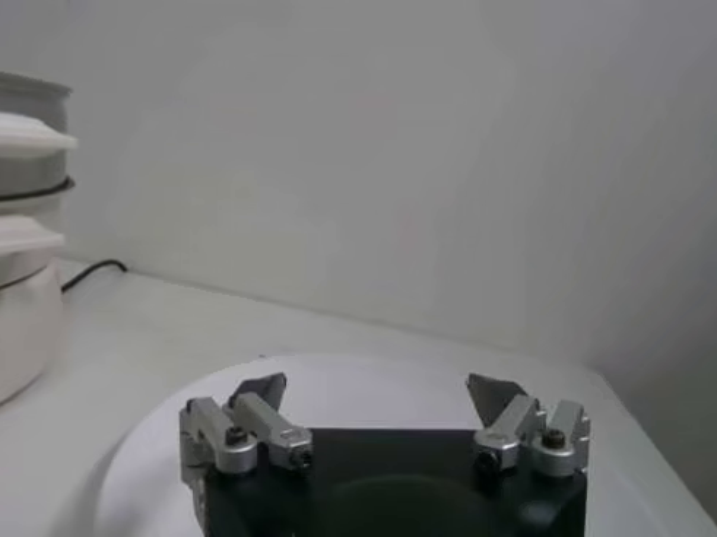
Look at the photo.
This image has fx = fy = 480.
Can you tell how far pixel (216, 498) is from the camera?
0.131 m

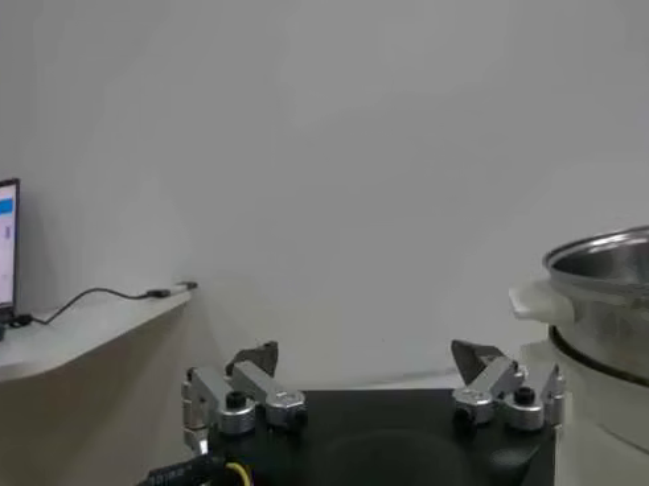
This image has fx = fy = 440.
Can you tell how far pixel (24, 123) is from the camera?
0.770 m

